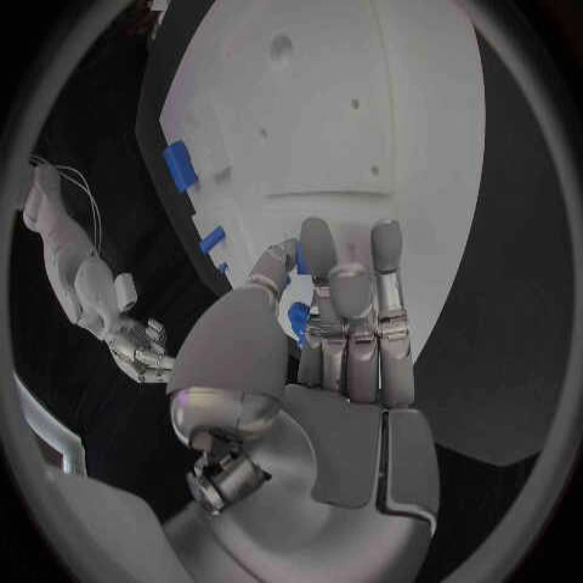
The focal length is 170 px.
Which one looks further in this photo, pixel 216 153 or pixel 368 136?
pixel 216 153

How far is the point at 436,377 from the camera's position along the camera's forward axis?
14.7 cm

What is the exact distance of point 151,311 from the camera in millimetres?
985

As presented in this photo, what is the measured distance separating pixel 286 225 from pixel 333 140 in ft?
0.274

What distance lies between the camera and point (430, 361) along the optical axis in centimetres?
14.3

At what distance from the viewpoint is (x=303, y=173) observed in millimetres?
109

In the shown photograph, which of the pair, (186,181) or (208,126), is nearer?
(208,126)

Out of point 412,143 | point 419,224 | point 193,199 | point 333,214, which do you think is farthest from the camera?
point 193,199

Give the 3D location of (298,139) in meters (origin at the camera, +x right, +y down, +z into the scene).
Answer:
(0.002, -0.082, 0.095)

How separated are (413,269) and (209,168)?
0.658 ft

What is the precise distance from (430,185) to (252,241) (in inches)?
7.66

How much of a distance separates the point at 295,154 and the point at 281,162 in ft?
0.051

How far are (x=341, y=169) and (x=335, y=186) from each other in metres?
0.011

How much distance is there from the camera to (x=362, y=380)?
8.6cm

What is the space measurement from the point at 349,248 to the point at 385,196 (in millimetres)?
46

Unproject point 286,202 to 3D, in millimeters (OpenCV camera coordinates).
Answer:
(-8, -64, 141)

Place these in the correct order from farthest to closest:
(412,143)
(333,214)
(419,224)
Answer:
(333,214) → (419,224) → (412,143)

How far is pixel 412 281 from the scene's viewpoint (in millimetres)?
110

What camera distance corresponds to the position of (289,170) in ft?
0.375

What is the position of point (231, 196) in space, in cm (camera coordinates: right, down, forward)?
(-7.7, -9.3, 18.1)

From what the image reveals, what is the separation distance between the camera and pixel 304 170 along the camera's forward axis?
4.22 inches

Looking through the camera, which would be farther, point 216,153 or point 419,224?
point 216,153

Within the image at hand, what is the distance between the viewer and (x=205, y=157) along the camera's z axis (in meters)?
0.135
